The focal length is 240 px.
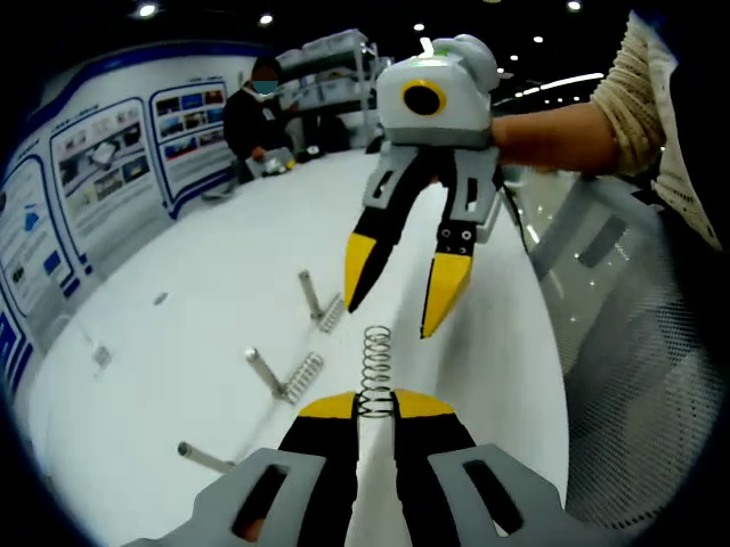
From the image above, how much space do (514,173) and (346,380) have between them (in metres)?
1.148

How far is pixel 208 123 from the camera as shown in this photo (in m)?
1.632

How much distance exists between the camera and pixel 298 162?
1.366 metres

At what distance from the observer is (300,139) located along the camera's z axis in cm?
329.8

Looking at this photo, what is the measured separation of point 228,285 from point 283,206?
35.5 centimetres

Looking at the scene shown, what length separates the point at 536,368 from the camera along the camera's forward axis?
170 mm

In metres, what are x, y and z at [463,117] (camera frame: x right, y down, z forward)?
(0.058, -0.098, 0.115)

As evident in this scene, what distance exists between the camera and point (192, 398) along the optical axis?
177mm

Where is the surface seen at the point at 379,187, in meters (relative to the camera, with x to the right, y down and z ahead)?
(0.008, -0.065, 0.163)

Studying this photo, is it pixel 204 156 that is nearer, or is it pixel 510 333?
pixel 510 333

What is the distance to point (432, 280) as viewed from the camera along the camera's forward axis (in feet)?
0.415

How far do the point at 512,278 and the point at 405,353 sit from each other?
0.178m

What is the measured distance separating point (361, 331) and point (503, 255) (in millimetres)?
236

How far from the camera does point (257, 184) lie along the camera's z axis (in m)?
1.041

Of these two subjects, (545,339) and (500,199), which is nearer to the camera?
(500,199)

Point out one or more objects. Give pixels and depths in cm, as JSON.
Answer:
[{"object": "white worktop", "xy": [207, 262], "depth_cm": 41.1}]

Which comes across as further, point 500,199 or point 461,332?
point 461,332

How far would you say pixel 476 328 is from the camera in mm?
221
